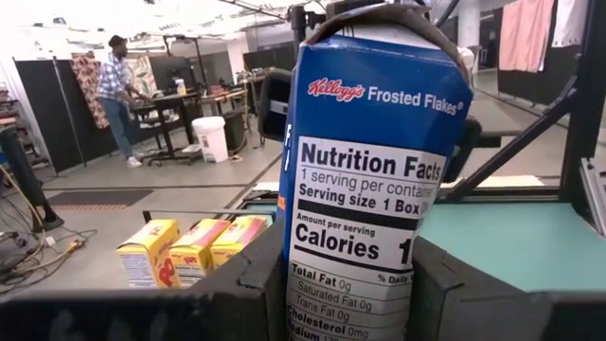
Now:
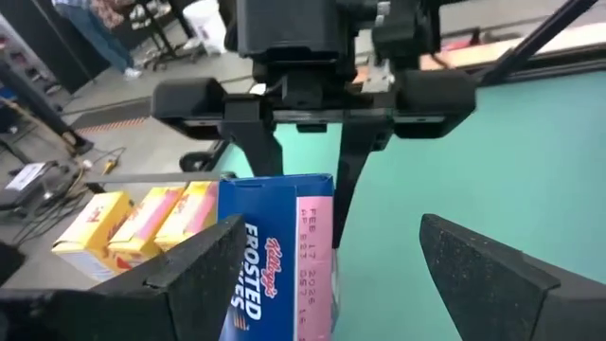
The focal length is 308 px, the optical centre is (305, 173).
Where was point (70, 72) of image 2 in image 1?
[64, 153]
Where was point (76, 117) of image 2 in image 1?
[53, 194]
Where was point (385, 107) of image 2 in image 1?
moved
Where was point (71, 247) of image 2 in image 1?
[135, 249]
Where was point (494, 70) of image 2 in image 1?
[453, 192]
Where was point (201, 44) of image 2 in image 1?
[200, 151]
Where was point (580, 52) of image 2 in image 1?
[510, 190]
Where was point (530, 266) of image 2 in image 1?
on the gripper
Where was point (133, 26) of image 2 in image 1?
[142, 126]
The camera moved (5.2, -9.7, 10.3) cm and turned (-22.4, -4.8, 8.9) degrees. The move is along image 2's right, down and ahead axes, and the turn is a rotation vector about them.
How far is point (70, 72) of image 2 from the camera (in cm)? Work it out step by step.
In image 1: (64, 153)
Lens distortion: small
With the camera's turn undone = (64, 153) rotated by (22.4, 4.8, -8.9) degrees = (77, 67)
Shift in x = 77 - 70 = 7 px, too small to triangulate
Estimated depth: about 462.9 cm
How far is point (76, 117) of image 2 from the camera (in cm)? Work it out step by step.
In image 1: (53, 194)
Lens distortion: small
With the camera's turn undone = (53, 194) rotated by (22.4, 4.8, -8.9) degrees = (84, 110)
Shift in x = 84 - 76 = 8 px, too small to triangulate
Estimated depth: about 395.0 cm
